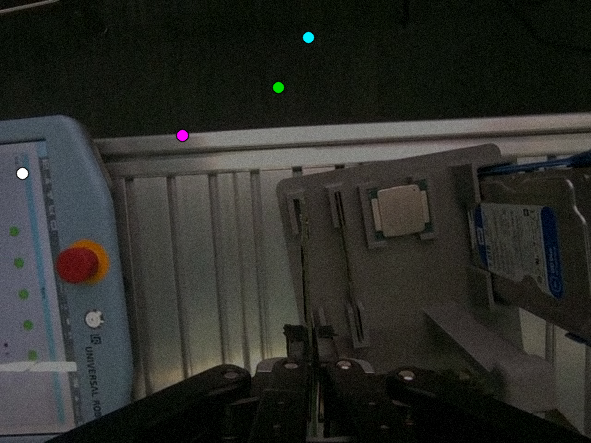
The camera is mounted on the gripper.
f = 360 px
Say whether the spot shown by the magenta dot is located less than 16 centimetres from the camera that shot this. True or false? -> False
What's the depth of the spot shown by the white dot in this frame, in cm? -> 30.7
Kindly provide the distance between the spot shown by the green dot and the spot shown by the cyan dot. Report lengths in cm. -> 18.5
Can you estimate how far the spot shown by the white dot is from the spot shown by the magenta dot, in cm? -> 13.7
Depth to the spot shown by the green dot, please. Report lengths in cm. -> 115.4
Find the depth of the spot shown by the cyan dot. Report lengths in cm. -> 114.7
